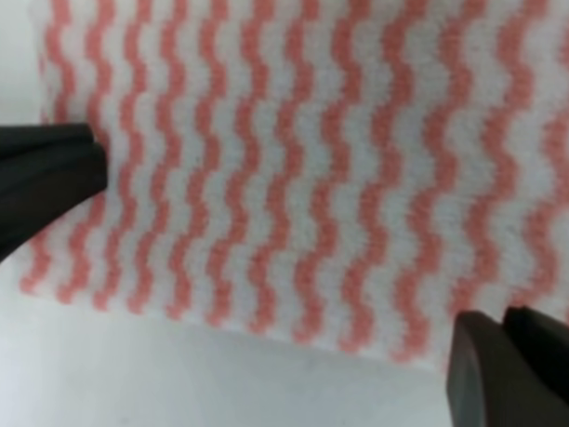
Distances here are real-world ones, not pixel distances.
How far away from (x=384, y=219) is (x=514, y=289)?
1.41 inches

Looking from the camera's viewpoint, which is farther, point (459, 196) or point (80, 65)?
point (80, 65)

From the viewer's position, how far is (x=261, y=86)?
162 mm

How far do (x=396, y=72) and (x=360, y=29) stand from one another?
0.050 feet

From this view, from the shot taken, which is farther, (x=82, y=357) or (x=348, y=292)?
(x=82, y=357)

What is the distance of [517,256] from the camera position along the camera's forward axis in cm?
14.0

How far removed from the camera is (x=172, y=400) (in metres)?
0.184

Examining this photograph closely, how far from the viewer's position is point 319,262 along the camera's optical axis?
6.01 inches

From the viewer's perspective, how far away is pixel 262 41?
0.531 ft

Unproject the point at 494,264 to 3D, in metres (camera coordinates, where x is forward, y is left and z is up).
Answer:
(0.141, -0.052, -0.013)

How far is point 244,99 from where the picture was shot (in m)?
0.163

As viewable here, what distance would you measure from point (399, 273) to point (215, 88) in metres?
0.075

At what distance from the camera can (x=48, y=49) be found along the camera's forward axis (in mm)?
190

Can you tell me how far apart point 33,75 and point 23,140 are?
0.055 m

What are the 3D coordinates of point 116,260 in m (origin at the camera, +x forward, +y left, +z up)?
(0.175, 0.052, -0.015)

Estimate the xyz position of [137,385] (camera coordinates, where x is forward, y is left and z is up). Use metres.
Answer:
(0.188, 0.050, -0.058)

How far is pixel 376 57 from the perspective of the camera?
15.1cm

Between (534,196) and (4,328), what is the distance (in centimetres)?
18.5

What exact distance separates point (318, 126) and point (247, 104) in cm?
2.2

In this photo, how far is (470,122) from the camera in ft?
0.470
